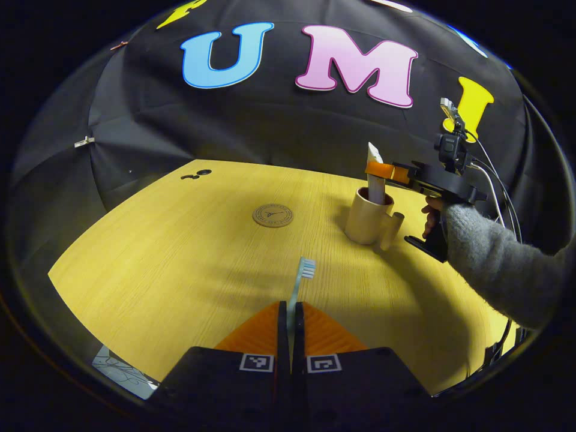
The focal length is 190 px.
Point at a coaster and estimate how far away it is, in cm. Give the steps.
Pixel: (272, 215)
Opposite edges: (252, 215), (293, 215)
Size in the image = 293 − 252 = 41 px
Actual size ≈ 9.4 cm
Depth = focal length × actual size ÷ size in the image = 190 × 9.4 ÷ 41 = 43.6 cm
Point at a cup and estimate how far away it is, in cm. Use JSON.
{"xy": [368, 216], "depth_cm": 34.3}
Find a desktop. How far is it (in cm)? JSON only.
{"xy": [161, 264], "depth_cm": 27.5}
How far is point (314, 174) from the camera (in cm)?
67.1
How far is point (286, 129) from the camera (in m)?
0.56
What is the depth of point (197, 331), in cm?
19.4
